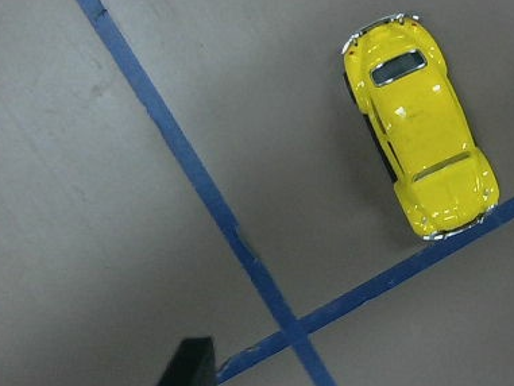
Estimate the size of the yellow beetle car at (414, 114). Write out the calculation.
True span ≈ 11.0 cm
Edge pixels: (373, 23), (466, 227)
Span in the image = sqrt((466 - 373)^2 + (227 - 23)^2) = 224 px
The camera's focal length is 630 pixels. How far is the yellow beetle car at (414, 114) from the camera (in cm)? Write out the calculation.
Distance from the camera = focal length * true span / span in the image = 630 * 11.0 / 224 = 30.9 cm
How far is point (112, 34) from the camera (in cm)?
30.9
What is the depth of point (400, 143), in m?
0.29
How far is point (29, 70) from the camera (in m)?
0.31
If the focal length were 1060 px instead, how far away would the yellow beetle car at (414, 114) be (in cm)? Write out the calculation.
Distance from the camera = focal length * true span / span in the image = 1060 * 11.0 / 224 = 52.1 cm
